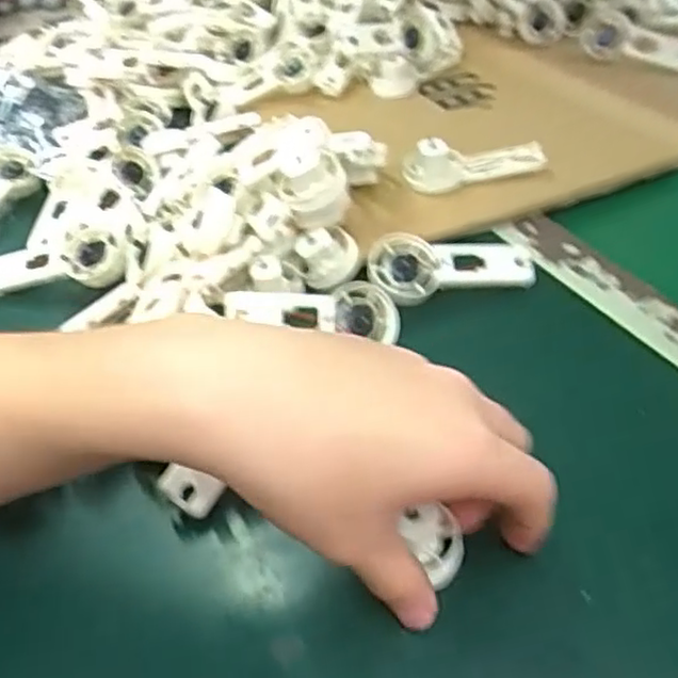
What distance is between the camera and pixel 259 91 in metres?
0.628

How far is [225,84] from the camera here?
639 mm

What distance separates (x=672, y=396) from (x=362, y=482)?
206 millimetres

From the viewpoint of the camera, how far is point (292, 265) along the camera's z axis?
1.464ft

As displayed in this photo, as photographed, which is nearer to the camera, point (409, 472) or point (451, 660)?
point (409, 472)

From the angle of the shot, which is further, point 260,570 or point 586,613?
point 260,570

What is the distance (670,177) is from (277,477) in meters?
0.424

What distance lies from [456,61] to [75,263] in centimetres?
39.0

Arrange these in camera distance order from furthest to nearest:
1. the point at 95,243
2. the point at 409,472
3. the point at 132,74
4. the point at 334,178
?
the point at 132,74, the point at 95,243, the point at 334,178, the point at 409,472

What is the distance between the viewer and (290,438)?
0.220 meters

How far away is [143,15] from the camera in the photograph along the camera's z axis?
0.759 metres

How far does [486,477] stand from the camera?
0.808ft

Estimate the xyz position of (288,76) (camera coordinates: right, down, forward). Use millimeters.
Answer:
(-44, -226, 625)

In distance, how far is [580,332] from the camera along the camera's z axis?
39.5 centimetres

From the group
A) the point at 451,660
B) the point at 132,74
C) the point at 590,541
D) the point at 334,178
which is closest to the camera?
the point at 451,660

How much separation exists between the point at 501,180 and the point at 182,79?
0.320 metres

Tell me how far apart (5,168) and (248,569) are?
1.339 ft

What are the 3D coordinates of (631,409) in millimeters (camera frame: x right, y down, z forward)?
(142, 34, 353)

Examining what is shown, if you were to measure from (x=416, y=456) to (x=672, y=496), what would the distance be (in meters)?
0.154

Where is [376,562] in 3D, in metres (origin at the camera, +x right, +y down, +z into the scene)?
(0.013, 0.078, 0.254)

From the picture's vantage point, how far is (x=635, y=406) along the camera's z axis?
35.4 centimetres

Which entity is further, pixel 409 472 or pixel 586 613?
pixel 586 613

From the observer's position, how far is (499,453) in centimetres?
25.3
